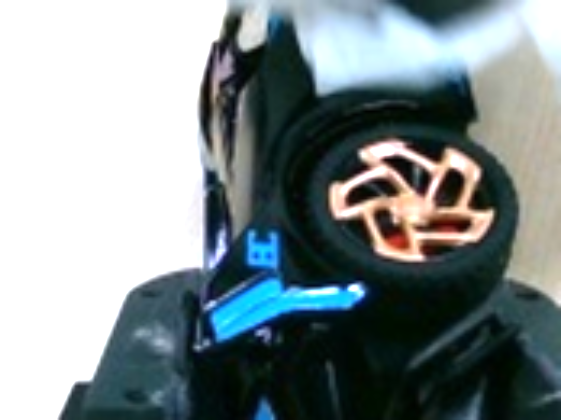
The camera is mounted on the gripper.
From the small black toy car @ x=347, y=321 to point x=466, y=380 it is 0.5 in.
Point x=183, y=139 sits 7.3 in from the camera.
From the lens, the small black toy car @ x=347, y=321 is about 3.0 in away.
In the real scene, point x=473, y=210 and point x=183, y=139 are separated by 4.6 in, point to point.
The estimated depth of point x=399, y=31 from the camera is 3.6 in.
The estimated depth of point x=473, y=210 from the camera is 3.1 in.
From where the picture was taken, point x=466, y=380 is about 3.1 in away.
